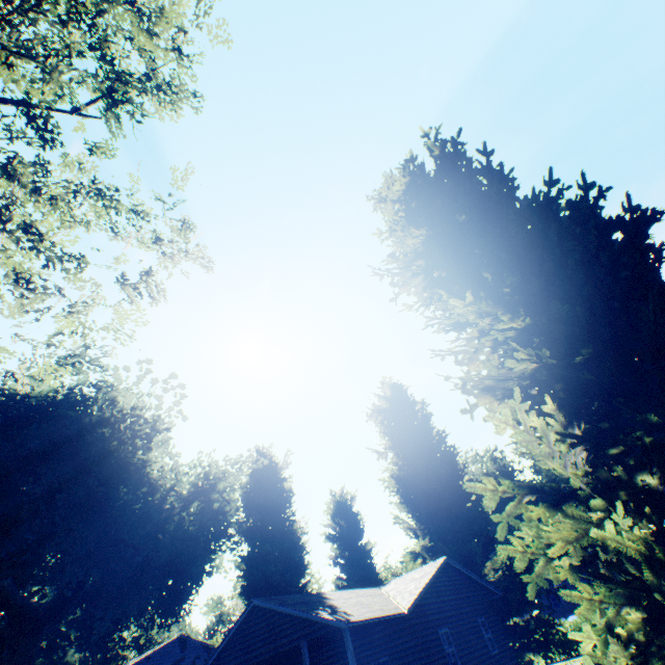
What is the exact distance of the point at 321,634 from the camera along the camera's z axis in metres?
14.1

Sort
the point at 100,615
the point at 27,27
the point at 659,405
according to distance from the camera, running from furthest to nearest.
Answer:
the point at 100,615, the point at 27,27, the point at 659,405

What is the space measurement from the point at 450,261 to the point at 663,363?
187 inches

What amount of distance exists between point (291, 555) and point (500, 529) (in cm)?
2738

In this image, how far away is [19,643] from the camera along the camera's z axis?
76.8 ft

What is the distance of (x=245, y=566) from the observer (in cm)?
2688

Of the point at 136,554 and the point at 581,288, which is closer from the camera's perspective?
the point at 581,288

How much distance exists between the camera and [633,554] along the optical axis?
3.38 metres

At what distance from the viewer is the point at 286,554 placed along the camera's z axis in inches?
1035

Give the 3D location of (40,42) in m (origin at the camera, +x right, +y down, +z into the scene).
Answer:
(-5.29, -5.25, 6.01)

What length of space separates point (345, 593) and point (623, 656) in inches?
743

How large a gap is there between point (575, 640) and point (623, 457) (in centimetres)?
3437

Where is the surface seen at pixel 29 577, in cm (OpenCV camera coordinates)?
(-2430, 1963, 2667)

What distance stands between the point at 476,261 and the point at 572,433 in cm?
511

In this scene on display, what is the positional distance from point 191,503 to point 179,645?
2198 centimetres

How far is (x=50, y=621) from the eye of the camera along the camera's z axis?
23797 mm

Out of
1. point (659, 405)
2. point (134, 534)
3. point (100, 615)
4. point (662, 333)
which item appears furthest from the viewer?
point (100, 615)

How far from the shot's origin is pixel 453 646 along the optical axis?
17.3 metres

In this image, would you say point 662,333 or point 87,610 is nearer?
point 662,333

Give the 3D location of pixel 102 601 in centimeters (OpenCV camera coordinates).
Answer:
(-1712, 1998, 2473)

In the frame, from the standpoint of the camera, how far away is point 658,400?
14.6 feet

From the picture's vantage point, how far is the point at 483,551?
26.7m
